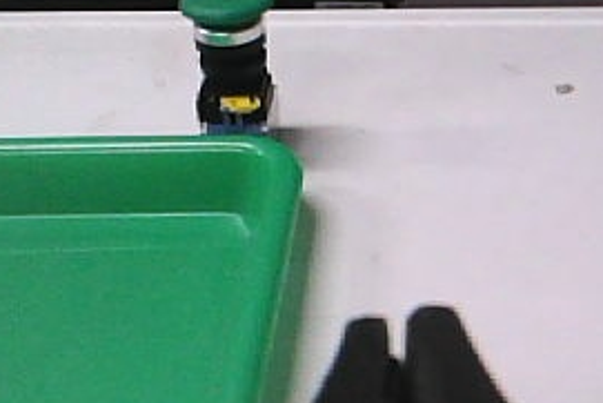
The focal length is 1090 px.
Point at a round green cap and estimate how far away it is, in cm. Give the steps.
Location: (230, 1)
Edges: (181, 3), (272, 3)
Span in the image = 272 - 181 = 91 px
Actual span ≈ 3.6 cm
Distance from the camera = focal length × actual span / span in the image = 1090 × 3.6 / 91 = 43.1 cm
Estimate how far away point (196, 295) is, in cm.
40.0
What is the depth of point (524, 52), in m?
0.557
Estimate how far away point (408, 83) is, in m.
0.533
